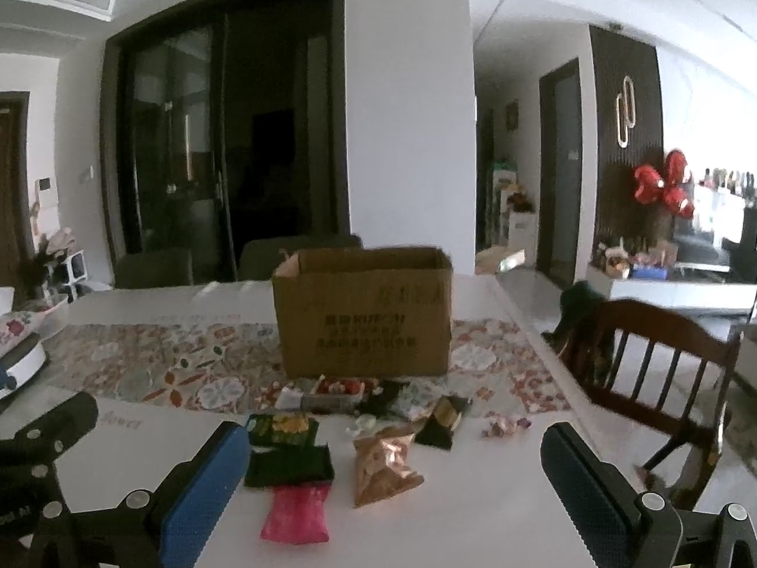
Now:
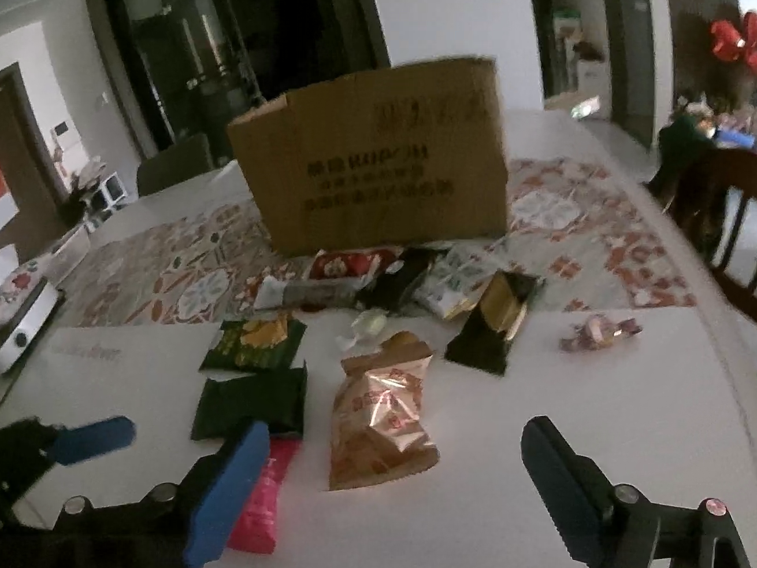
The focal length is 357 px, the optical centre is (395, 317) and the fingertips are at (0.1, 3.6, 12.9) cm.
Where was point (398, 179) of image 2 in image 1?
[383, 334]
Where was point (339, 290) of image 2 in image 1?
[343, 401]
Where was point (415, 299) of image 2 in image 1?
[392, 410]
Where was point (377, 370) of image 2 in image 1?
[385, 439]
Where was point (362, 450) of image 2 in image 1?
[379, 481]
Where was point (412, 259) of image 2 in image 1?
[388, 387]
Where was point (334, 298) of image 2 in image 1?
[340, 407]
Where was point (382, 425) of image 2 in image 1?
[392, 465]
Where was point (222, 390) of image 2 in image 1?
[264, 457]
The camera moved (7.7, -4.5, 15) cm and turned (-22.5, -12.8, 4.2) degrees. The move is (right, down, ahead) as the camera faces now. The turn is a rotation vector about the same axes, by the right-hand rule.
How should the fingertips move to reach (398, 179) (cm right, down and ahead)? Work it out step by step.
Same point in image 1: (383, 334)
Lens distortion: small
With the camera's turn undone = (383, 334) rotated by (22.5, 12.8, -4.2) degrees = (462, 185)
Disparity in x = 462 - 398 = 64 px
Pixels from centre = 462 - 395 = 67 px
Depth = (focal length × move right - pixels from centre × move ahead) / disparity = (357 × 7.7 - 67 × 15) / 64 = (2748.9 - 1005) / 64 = 1743.9 / 64 = 27.2 cm
Right of the camera ≈ 0.2 cm
Down from the camera ≈ -11.1 cm
Offset = (right, down, depth) - fingertips = (0.2, -11.1, 27.2) - (0.1, 3.6, 12.9) = (0.1, -14.7, 14.3) cm
Is that point where the fingertips would close? no
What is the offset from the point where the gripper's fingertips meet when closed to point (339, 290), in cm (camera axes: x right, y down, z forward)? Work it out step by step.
Same point in image 1: (343, 401)
Lens distortion: small
With the camera's turn undone = (343, 401) rotated by (22.5, 12.8, -4.2) degrees = (425, 259)
Disparity in x = 425 - 339 = 86 px
Pixels from centre = 425 - 395 = 30 px
Depth = (focal length × move right - pixels from centre × move ahead) / disparity = (357 × 7.7 - 30 × 15) / 86 = (2748.9 - 450) / 86 = 2298.9 / 86 = 26.7 cm
Right of the camera = (x - centre x) × depth / focal length = (339 - 395) × 26.7 / 357 = -4.2 cm
Down from the camera = (y - centre y) × depth / focal length = (290 - 317) × 26.7 / 357 = -2.0 cm
Offset = (right, down, depth) - fingertips = (-4.2, -2.0, 26.7) - (0.1, 3.6, 12.9) = (-4.3, -5.6, 13.8) cm
Is that point where the fingertips would close? no
